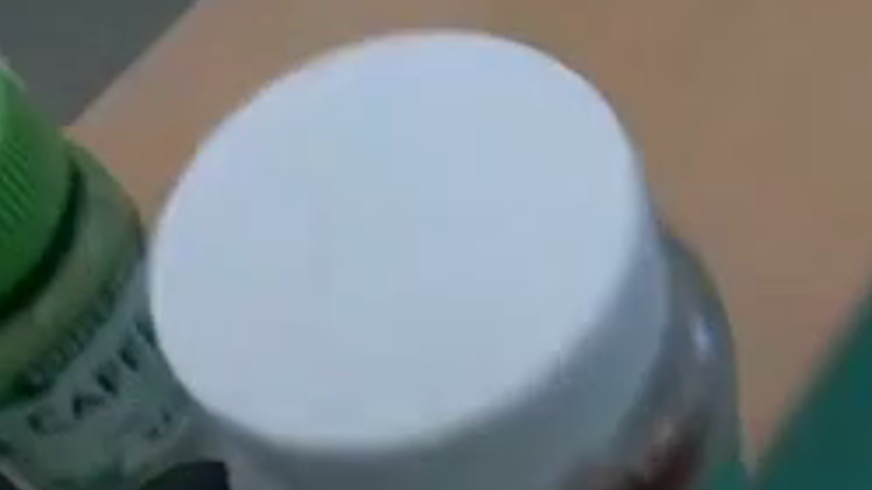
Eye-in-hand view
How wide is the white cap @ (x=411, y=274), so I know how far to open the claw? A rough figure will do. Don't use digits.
Five centimetres.
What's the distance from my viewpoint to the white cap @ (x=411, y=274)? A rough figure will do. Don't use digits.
Eleven centimetres.
